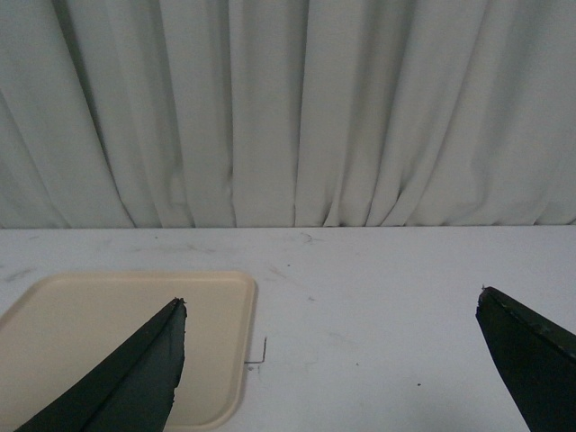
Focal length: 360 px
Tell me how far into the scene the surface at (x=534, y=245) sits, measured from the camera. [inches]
22 in.
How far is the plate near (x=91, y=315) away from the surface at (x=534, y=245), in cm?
66 cm.
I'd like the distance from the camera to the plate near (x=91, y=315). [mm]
448 mm.
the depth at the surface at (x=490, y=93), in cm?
48 cm.
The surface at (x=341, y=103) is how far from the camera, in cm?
46 cm.
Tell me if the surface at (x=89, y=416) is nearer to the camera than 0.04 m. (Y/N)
N.
